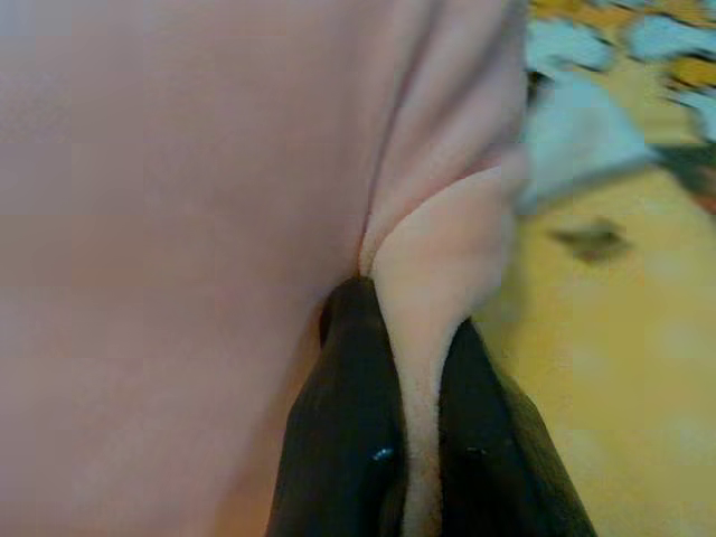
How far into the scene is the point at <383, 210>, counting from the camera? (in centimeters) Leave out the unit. 9.2
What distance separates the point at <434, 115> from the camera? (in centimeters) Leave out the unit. 9.4
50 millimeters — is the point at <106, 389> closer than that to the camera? nope
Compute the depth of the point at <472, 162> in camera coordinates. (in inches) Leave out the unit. 3.9
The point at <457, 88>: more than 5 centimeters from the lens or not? yep
